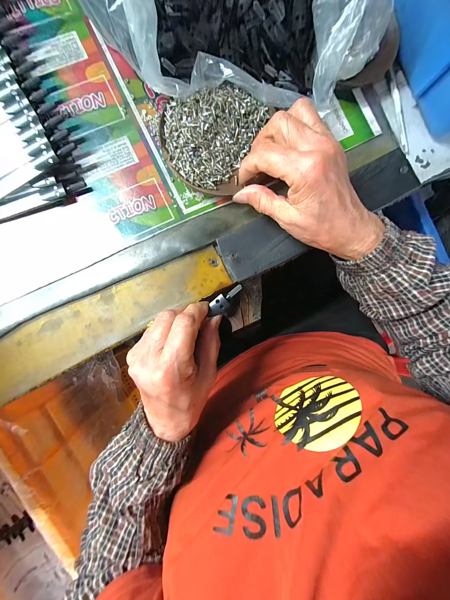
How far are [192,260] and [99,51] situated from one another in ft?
0.74

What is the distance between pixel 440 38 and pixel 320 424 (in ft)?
1.23

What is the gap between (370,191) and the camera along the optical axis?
9.41 inches

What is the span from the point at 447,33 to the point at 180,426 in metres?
0.42

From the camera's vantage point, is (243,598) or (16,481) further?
(16,481)

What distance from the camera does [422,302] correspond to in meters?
0.20

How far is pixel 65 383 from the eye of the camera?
467mm

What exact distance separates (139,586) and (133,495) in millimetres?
94

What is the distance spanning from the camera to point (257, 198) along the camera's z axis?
0.653 ft

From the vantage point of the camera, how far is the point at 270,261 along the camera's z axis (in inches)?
8.85

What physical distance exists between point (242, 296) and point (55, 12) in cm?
68.5

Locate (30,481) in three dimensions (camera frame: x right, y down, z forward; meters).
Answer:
(-0.282, 0.263, 0.323)

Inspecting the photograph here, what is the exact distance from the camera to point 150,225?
219 mm

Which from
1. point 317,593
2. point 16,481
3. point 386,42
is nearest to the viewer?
point 317,593

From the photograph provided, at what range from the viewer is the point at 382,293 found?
21.7cm

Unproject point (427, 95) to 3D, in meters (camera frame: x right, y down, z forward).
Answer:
(0.220, -0.222, 0.241)

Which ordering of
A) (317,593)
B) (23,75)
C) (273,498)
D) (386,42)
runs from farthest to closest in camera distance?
(386,42) → (23,75) → (273,498) → (317,593)

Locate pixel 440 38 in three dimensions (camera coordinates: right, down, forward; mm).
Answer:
(202, -245, 209)

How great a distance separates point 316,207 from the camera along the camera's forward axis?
172 mm

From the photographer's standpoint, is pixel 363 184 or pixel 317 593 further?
pixel 363 184

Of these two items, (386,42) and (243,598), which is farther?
(386,42)

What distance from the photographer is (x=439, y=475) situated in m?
0.14

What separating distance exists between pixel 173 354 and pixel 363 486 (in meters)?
0.16
